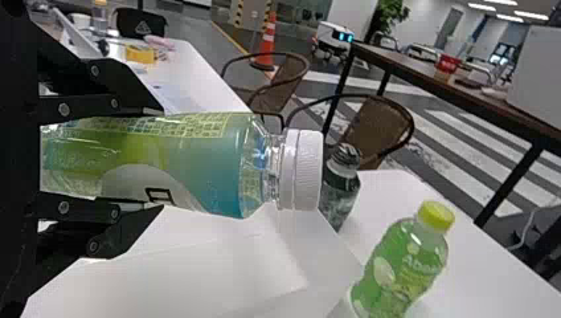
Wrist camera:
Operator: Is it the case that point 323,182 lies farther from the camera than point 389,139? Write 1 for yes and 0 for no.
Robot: 0
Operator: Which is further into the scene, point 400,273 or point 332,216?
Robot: point 332,216
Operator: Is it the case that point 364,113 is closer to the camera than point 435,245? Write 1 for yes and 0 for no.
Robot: 0
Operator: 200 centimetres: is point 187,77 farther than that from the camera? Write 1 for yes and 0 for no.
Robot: 0
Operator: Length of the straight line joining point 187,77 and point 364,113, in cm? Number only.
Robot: 91.3
